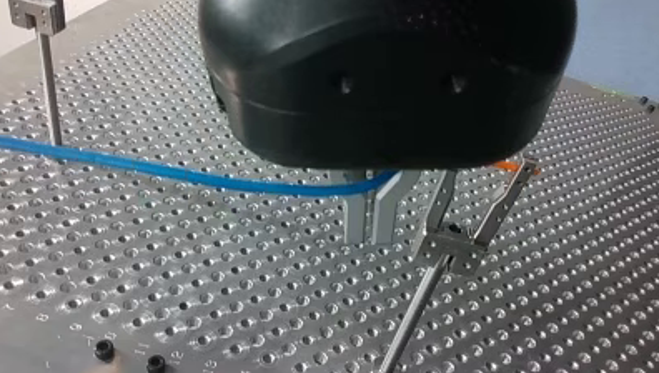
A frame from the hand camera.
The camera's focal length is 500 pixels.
Depth of the clip at (453,245) from the viewer?
A) 10.6 cm B) 4.8 cm C) 23.0 cm
C)

How far is the clip at (453,245) from the spot at pixel (168,125)?
A) 17.8 cm B) 61.9 cm C) 33.2 cm D) 9.5 cm
C)

Going by depth from the camera, is the spot at pixel (168,125) the nearer one relative to the spot at pixel (137,255)?
A) Yes B) No
B)

Along the viewing direction, how far away is the spot at pixel (353,287)?
A) 65.9 cm B) 36.0 cm
B)

What's the distance to the spot at pixel (213,315) from the camera position?
A) 45.1 cm B) 63.7 cm C) 89.9 cm D) 31.9 cm
D)

Estimate the distance from the camera to the spot at pixel (465,215).
A) 45.7 cm B) 88.7 cm C) 23.5 cm
A)

